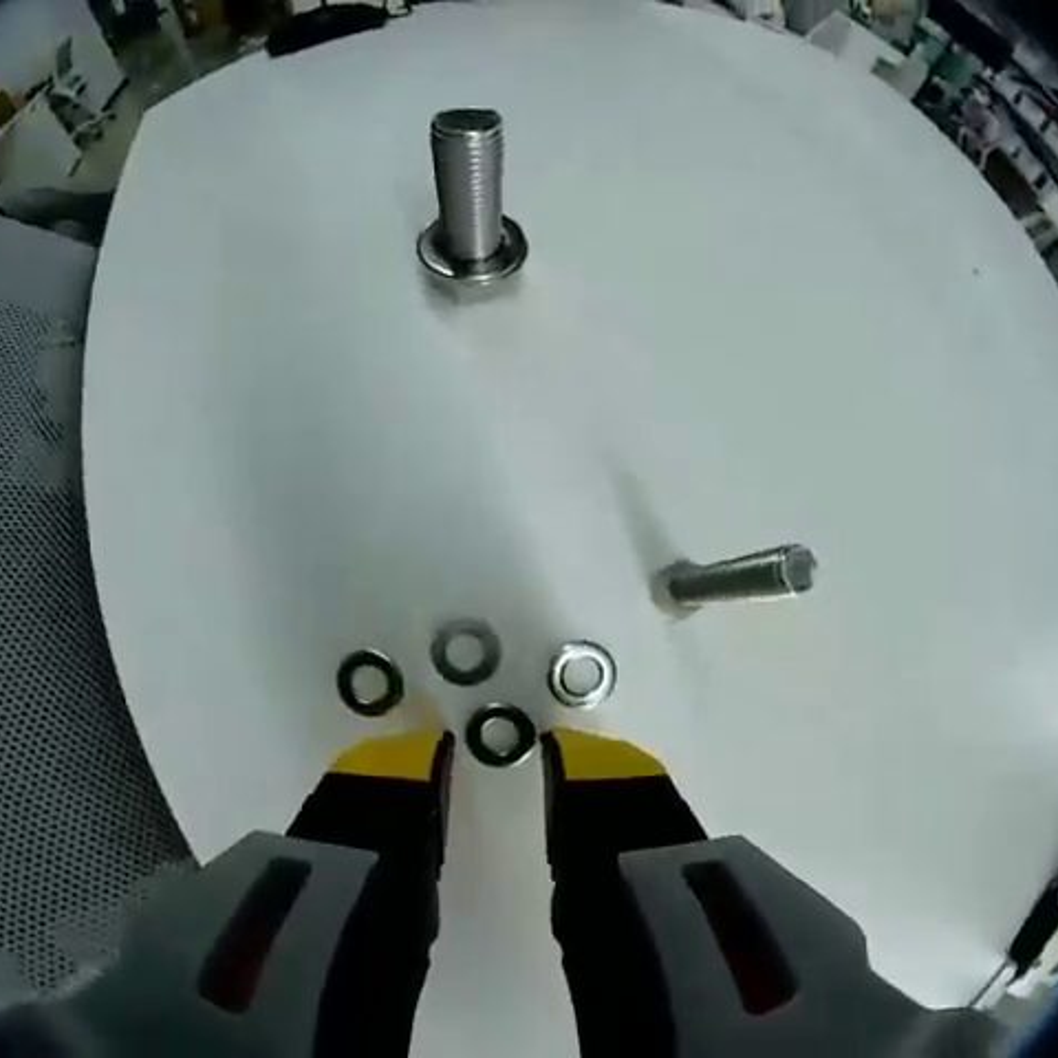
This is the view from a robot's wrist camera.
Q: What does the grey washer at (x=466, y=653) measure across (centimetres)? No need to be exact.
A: I'd put it at 2 cm.
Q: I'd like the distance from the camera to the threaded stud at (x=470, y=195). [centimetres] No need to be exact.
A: 11 cm, roughly.
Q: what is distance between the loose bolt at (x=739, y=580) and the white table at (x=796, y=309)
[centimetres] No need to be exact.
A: About 15 cm.
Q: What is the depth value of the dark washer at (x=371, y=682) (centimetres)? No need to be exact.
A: The camera is 13 cm from the dark washer at (x=371, y=682).
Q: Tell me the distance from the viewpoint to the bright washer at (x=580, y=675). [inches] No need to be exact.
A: Roughly 5 in.
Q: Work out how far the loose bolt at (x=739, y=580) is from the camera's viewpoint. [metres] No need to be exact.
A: Estimated at 0.09 m.
